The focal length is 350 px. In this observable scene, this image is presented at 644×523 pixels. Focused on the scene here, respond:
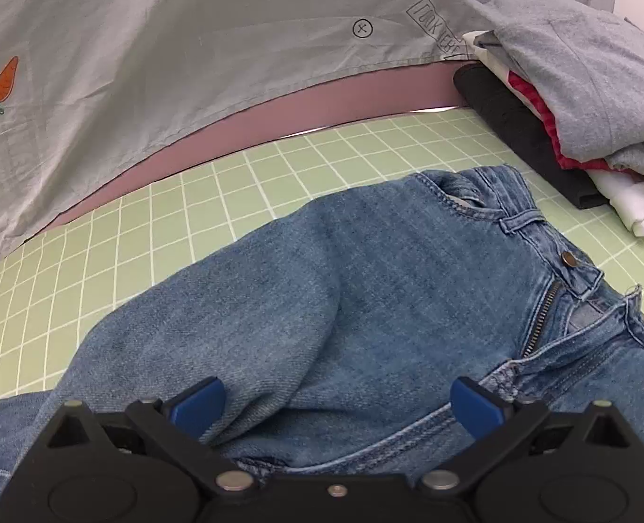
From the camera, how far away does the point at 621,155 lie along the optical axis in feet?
0.779

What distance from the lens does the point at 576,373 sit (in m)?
0.164

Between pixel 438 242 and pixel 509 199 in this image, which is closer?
pixel 438 242

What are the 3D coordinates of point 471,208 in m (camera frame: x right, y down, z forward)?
(0.118, -0.044, 0.260)

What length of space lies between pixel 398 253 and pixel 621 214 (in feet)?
0.903

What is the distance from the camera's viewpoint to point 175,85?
1.149ft

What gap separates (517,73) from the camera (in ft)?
1.064

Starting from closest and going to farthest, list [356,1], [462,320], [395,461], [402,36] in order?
1. [395,461]
2. [462,320]
3. [356,1]
4. [402,36]

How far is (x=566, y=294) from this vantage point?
0.204 meters

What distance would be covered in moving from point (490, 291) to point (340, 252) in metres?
0.105

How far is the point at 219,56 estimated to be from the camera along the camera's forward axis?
35.2 centimetres

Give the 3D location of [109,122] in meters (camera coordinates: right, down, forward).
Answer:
(-0.250, -0.168, 0.334)

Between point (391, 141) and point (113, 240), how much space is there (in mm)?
334

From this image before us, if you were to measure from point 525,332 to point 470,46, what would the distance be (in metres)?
0.472

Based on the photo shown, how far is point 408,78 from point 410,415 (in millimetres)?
456

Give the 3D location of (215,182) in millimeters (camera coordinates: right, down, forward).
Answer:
(-118, -89, 371)

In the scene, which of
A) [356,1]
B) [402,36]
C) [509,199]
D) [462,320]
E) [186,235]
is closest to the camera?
[462,320]

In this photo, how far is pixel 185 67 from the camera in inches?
13.44

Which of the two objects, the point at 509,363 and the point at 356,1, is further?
the point at 356,1

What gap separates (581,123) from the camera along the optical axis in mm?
240

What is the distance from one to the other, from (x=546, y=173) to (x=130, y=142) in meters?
0.488

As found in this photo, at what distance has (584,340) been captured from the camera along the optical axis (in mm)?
167

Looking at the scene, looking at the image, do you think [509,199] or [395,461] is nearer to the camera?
[395,461]
